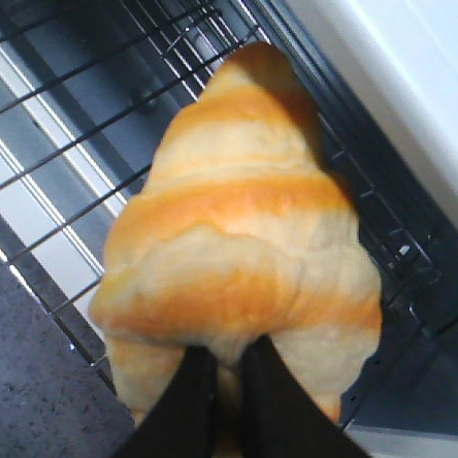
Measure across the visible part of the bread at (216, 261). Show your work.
Actual span ≈ 6.8 cm
Edge pixels: (89, 309), (355, 211)
Apparent span = √((355 - 89)² + (309 - 211)²) = 283 px
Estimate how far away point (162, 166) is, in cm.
12.4
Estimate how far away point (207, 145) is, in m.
0.120
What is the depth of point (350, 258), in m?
0.118
